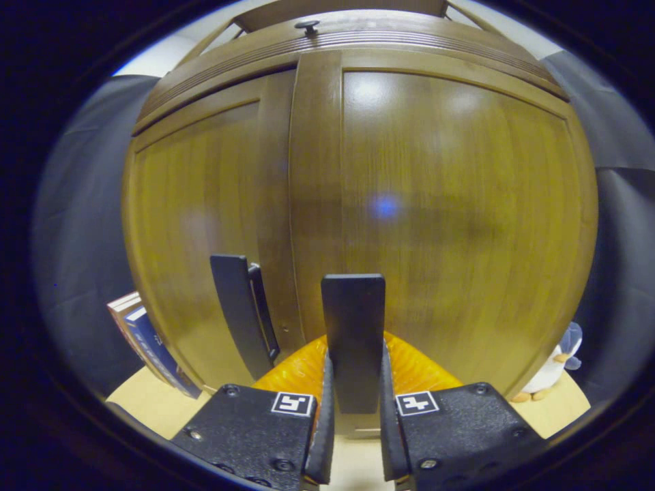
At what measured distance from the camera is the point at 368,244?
15.2cm

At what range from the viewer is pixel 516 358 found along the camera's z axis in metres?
0.148

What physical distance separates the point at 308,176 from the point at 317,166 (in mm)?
10

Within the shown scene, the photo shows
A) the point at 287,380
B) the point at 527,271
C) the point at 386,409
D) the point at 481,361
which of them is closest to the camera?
the point at 386,409

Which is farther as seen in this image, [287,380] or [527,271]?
[527,271]

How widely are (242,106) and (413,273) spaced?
8.49 inches

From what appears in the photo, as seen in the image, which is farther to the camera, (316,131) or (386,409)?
(316,131)

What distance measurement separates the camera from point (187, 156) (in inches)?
6.52

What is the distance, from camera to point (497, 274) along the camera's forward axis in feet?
0.451

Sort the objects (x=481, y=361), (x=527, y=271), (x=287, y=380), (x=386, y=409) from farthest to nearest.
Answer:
(x=481, y=361), (x=527, y=271), (x=287, y=380), (x=386, y=409)

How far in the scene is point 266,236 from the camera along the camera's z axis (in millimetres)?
161

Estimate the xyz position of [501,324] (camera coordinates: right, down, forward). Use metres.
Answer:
(0.160, 0.085, 0.145)

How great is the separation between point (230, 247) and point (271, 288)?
0.053m

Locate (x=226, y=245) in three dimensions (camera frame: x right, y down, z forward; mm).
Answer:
(-87, -1, 175)

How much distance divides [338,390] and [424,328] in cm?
9.3

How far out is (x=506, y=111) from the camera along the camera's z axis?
10.2 cm

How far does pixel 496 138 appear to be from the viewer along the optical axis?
0.371 ft

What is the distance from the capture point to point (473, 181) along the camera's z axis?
0.127 m

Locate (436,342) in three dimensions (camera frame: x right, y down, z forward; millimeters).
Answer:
(95, 100, 162)

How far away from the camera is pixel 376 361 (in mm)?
112

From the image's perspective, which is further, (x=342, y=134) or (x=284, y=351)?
(x=284, y=351)

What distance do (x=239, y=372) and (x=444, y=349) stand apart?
0.817 feet

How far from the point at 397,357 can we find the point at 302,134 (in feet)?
0.587
